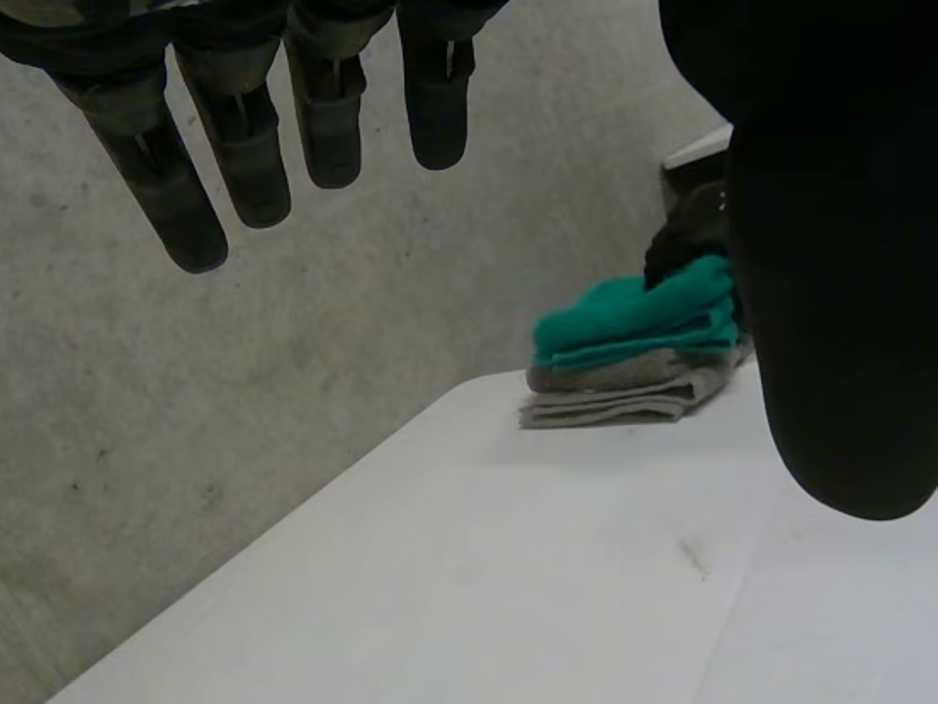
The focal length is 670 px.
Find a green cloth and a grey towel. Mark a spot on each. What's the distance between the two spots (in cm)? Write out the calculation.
Green cloth: pixel (621, 322), depth ≈ 62.0 cm
Grey towel: pixel (663, 400), depth ≈ 60.5 cm
Offset across the image ≈ 8.1 cm
Depth offset = 62.0 − 60.5 = 1.5 cm
Distance = √(offset across the image² + depth offset²) = √(8.1² + 1.5²) = 8.2 cm
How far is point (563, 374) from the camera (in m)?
0.691
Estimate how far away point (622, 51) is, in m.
1.563
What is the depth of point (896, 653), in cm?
29.8
